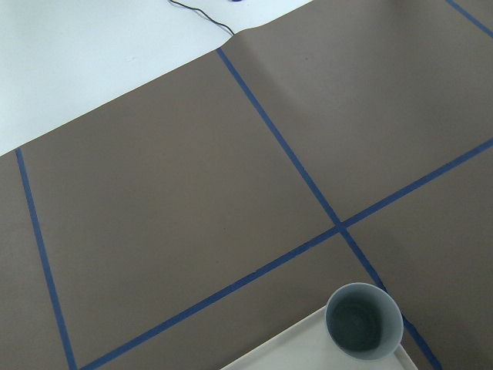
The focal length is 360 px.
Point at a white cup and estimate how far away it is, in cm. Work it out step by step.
Pixel: (363, 317)
Edge pixels: (339, 347), (389, 296)
Span in pixels = sqrt((389 - 339)**2 + (347 - 296)**2) = 71 px
Real span ~ 8.7 cm
Distance = focal length * real span / span in pixels = 360 * 8.7 / 71 = 44.1 cm
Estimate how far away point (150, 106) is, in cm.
62.2
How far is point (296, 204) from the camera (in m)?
0.513
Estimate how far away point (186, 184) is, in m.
0.549
